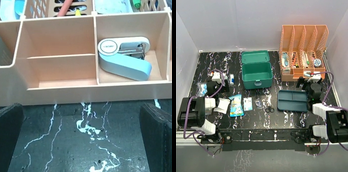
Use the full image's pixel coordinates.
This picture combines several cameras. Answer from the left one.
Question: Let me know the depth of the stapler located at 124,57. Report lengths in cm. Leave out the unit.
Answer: 22.9

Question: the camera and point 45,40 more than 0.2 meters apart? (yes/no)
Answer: yes

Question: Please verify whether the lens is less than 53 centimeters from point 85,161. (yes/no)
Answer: yes

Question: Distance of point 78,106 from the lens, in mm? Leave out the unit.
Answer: 260

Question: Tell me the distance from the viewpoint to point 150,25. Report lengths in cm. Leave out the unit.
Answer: 22.6

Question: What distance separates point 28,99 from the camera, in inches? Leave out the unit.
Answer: 9.8

